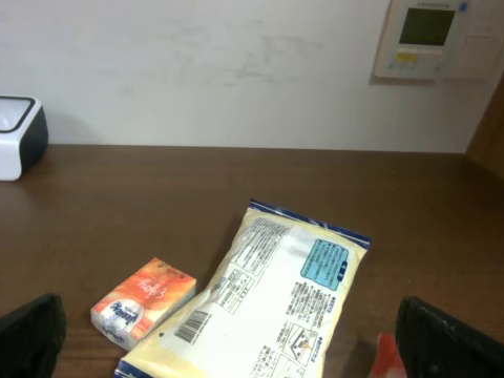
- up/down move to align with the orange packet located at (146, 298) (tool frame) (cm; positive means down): 12.6
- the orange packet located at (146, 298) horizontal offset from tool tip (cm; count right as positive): -6.8
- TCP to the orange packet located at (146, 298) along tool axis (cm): 14.3
